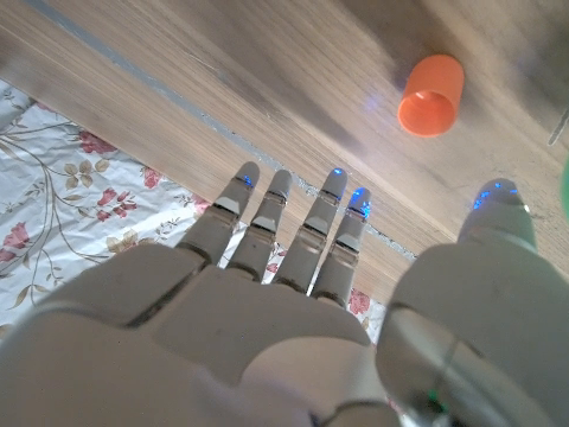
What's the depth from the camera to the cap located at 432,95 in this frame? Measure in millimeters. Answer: 124 mm
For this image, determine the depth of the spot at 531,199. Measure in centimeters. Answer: 16.8 cm
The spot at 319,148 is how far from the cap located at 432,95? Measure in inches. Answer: 4.4 in
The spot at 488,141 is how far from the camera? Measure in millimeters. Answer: 149 mm
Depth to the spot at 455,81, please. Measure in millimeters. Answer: 119 mm
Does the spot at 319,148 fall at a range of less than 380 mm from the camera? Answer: yes
